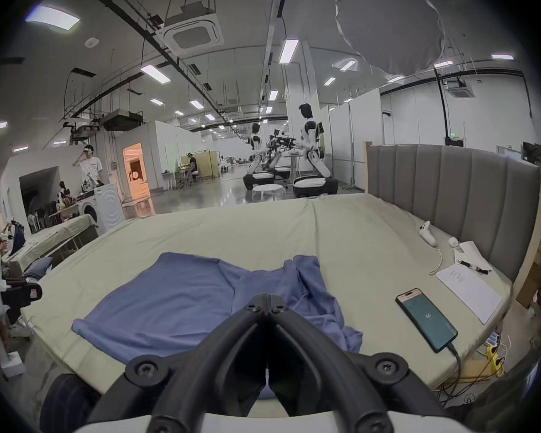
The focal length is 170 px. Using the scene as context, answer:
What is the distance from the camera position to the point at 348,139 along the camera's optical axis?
10.495ft

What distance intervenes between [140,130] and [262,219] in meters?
8.072

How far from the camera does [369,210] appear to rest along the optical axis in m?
0.820

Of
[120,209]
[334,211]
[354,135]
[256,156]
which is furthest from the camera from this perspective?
[256,156]

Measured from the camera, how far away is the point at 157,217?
43.15 inches

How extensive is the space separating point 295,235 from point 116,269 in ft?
2.325

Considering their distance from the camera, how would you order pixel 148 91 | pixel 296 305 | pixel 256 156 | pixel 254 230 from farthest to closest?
pixel 148 91, pixel 256 156, pixel 254 230, pixel 296 305

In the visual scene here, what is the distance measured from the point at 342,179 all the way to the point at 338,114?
4.938 ft

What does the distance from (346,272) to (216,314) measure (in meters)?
0.329

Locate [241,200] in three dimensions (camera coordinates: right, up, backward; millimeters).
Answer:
(-592, 333, -3517)

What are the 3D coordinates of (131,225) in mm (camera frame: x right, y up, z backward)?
(-982, -52, -983)

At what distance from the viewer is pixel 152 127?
556.4 centimetres

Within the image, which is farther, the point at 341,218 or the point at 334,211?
the point at 334,211

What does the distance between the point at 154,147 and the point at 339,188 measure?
278.13 inches

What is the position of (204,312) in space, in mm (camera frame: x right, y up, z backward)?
(-138, -202, -313)

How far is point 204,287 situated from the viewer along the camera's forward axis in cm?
39.2

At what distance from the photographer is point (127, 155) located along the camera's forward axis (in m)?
5.790

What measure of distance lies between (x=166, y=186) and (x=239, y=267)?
7.538m

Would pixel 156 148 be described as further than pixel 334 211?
Yes

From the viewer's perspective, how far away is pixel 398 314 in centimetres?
25.2

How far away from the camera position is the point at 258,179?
3.955 meters

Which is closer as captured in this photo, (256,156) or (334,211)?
(334,211)

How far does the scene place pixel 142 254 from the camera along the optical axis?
0.577 metres
